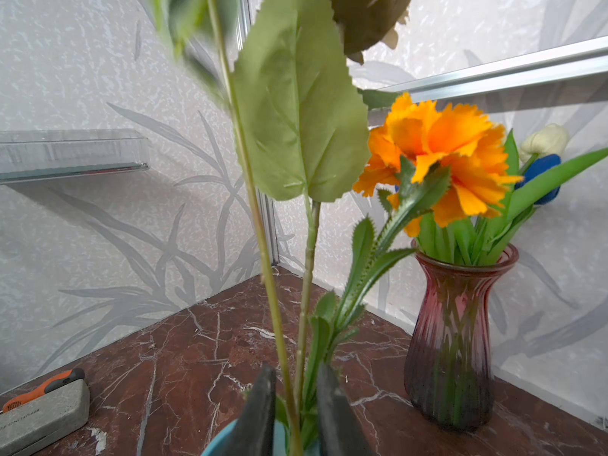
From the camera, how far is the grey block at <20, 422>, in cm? approx. 33.4 centimeters
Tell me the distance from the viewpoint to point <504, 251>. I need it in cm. approx. 28.6 centimeters
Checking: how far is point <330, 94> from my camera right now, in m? approx. 0.116 meters
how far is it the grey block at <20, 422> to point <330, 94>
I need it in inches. approx. 21.8 inches
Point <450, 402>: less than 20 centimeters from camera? no
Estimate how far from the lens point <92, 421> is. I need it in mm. approx. 365 millimeters
